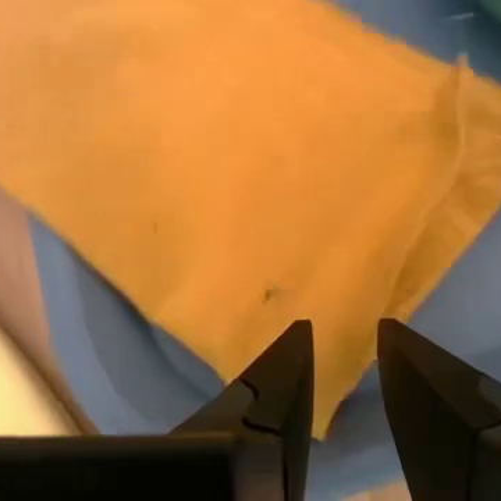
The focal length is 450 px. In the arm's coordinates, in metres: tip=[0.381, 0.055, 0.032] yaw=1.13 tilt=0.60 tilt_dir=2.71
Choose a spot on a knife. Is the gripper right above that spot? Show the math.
Knife: pixel (18, 408)
Where the gripper would land: (335, 339)
Error right in the picture ≈ -0.090 m
Error up in the picture ≈ -0.019 m
Picture right, in the arm's axes = (cos(yaw), sin(yaw)) = (cos(1.13), sin(1.13)) = (0.427, 0.904)
Picture up, in the arm's axes = (-sin(yaw), cos(yaw)) = (-0.904, 0.427)
Move = error right * picture right + error up * picture up = -0.090 * (0.427, 0.904) + (-0.019) * (-0.904, 0.427) = (-0.021, -0.089) m
New position = tip + move = (0.381, 0.055) + (-0.021, -0.089) = (0.360, -0.034) m
Length of the move = sqrt((-0.021)^2 + (-0.089)^2) = 0.091 m
Lined up (within 0.02 m)? 0.091 >= 0.02, so no
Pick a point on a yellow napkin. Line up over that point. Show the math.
Yellow napkin: pixel (272, 166)
Where the gripper would land: (335, 339)
Error right in the picture ≈ -0.018 m
Error up in the picture ≈ 0.052 m
Picture right, in the arm's axes = (cos(yaw), sin(yaw)) = (cos(1.13), sin(1.13)) = (0.427, 0.904)
Picture up, in the arm's axes = (-sin(yaw), cos(yaw)) = (-0.904, 0.427)
Move = error right * picture right + error up * picture up = -0.018 * (0.427, 0.904) + 0.052 * (-0.904, 0.427) = (-0.055, 0.006) m
New position = tip + move = (0.381, 0.055) + (-0.055, 0.006) = (0.326, 0.061) m
Length of the move = sqrt((-0.055)^2 + 0.006^2) = 0.055 m
Already lined up (within 0.02 m)? 0.055 >= 0.02, so no
